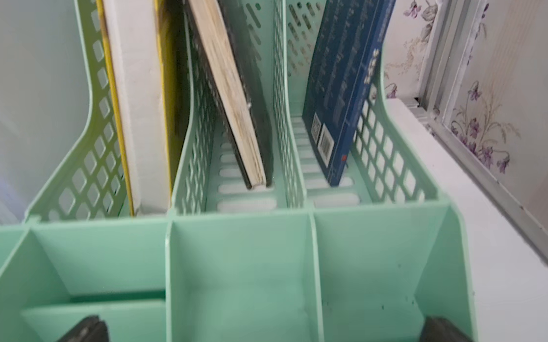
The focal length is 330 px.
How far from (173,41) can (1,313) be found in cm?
19.3

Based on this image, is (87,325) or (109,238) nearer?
(87,325)

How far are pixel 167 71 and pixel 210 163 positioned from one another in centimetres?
13.0

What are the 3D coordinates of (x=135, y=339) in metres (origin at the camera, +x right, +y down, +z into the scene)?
(-0.081, 0.090, 0.193)

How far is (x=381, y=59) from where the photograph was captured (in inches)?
11.06

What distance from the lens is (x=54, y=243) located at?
0.630 ft

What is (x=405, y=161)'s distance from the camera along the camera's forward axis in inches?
9.72

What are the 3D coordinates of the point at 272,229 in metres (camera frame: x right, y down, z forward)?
(-0.002, 0.033, 0.206)

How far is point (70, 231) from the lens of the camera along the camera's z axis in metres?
0.189

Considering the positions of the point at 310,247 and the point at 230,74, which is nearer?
the point at 310,247

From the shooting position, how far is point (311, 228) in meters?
0.197

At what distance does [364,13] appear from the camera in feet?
0.880

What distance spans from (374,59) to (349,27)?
48 millimetres

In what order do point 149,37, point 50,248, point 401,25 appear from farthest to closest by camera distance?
point 401,25
point 149,37
point 50,248

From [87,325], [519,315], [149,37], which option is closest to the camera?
[87,325]

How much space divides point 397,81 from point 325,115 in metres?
0.229

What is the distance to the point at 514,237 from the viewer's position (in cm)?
30.1

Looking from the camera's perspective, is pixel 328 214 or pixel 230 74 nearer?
pixel 328 214

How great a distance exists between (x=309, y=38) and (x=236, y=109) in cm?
17.2

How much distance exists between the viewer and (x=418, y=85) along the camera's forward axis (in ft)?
1.729

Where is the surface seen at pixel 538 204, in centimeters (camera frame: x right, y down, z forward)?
(28.2, 3.2, 37.4)

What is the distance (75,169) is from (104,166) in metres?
0.033

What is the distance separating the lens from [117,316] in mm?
184
